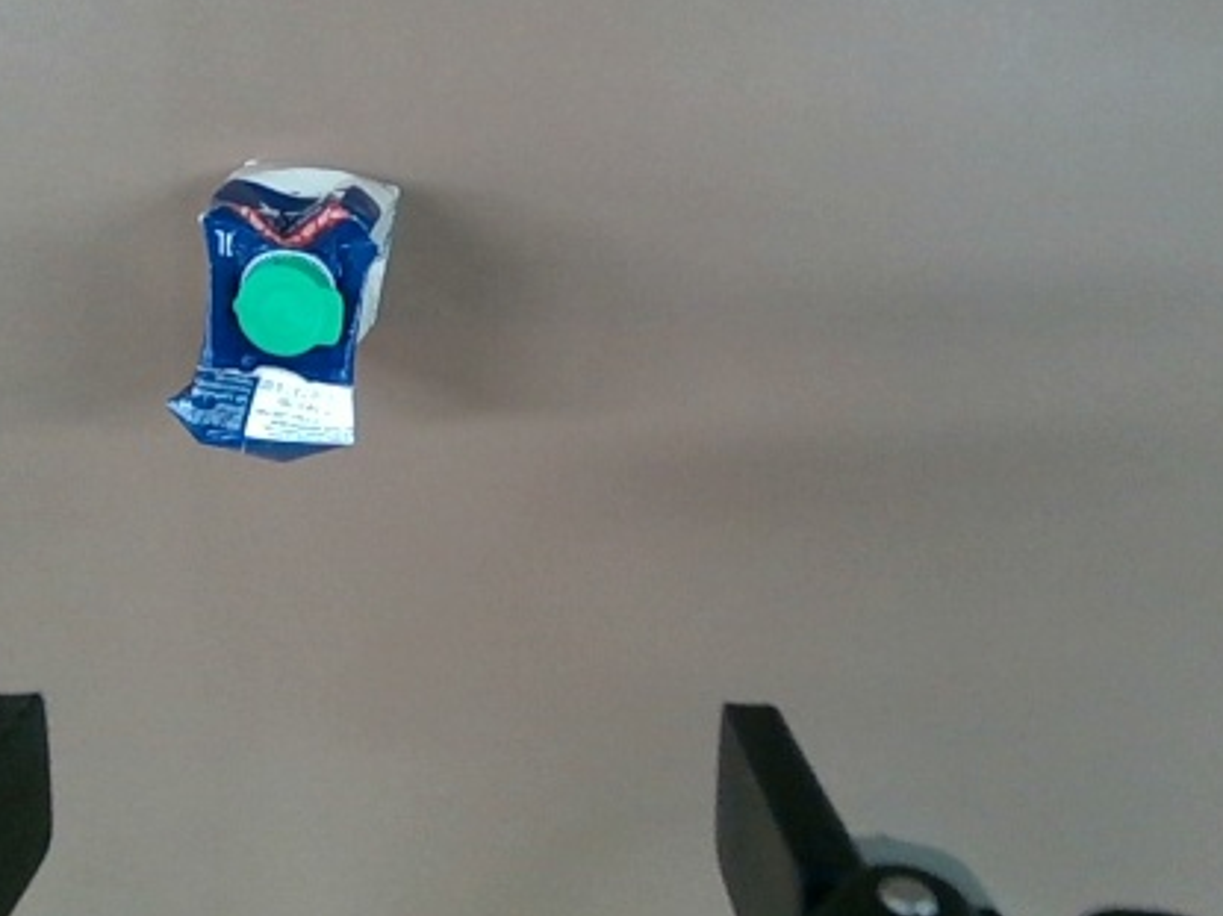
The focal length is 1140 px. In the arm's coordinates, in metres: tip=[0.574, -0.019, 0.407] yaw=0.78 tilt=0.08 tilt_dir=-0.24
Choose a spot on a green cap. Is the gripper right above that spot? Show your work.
Green cap: at (290, 310)
Going straight down, the gripper lands at: (404, 286)
Error right in the picture ≈ -0.035 m
Error up in the picture ≈ 0.024 m, ignoring height (the point only appears below the landing spot because of the viewpoint)
Picture right, in the arm's axes = (cos(yaw), sin(yaw)) = (cos(0.78), sin(0.78)) = (0.711, 0.703)
Picture up, in the arm's axes = (-sin(yaw), cos(yaw)) = (-0.703, 0.711)
Move = error right × picture right + error up × picture up = -0.035 × (0.711, 0.703) + 0.024 × (-0.703, 0.711) = (-0.042, -0.008) m
Target = tip + move = (0.574, -0.019) + (-0.042, -0.008) = (0.532, -0.027) m
Length of the move = √((-0.042)² + (-0.008)²) = 0.043 m
Lined up (within 0.02 m)? 0.043 ≥ 0.02, so no
